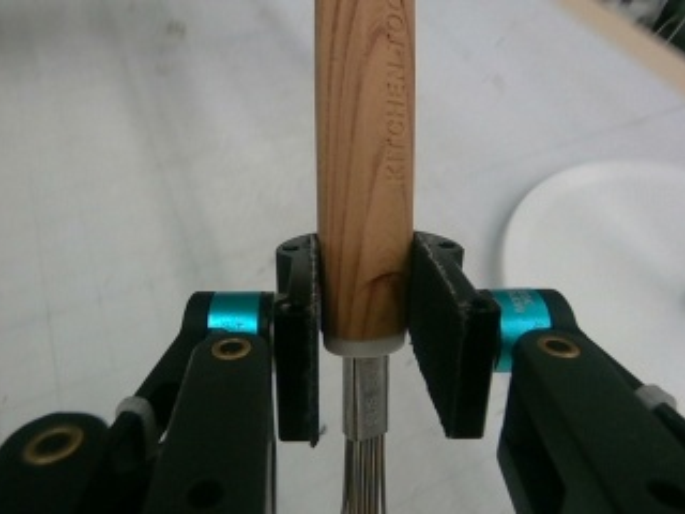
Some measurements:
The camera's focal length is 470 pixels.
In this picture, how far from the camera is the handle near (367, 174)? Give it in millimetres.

Close to 88 millimetres.

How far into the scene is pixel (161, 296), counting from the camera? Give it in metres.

Somewhere near 0.223 metres.

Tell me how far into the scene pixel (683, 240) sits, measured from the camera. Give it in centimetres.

26.1 centimetres or so.

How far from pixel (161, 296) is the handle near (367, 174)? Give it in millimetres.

approx 168 millimetres

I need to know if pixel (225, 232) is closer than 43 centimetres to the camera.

yes

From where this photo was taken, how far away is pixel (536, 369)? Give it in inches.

It's roughly 2.5 inches from the lens.

